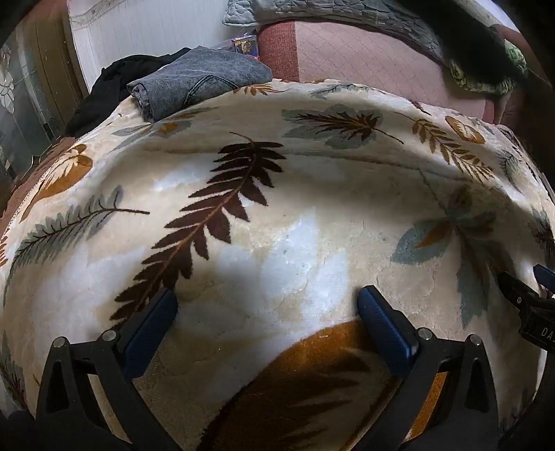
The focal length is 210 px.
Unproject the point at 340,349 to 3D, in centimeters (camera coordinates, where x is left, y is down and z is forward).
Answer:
(-3.5, 5.9, 8.6)

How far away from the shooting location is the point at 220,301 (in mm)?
106

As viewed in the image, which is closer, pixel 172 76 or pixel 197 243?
pixel 197 243

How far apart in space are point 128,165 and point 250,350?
0.693 feet

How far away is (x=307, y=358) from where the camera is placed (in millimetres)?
85

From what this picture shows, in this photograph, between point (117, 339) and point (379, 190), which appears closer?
point (117, 339)

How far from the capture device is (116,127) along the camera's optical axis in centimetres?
27.3

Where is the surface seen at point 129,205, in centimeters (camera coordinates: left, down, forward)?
(11.5, -1.8, 15.3)

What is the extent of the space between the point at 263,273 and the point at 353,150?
15.3 centimetres

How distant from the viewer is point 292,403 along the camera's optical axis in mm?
71

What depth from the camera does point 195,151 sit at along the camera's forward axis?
7.76 inches

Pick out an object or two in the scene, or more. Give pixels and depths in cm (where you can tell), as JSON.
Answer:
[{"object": "grey pants", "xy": [198, 80], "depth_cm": 27.5}, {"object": "black garment", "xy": [101, 94]}]

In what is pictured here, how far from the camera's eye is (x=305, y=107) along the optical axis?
0.27 metres

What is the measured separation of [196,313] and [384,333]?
92 millimetres

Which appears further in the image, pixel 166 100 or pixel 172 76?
pixel 172 76

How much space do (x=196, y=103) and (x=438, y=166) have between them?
1.169 feet

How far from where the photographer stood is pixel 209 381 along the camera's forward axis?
78mm

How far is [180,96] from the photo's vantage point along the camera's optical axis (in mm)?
266
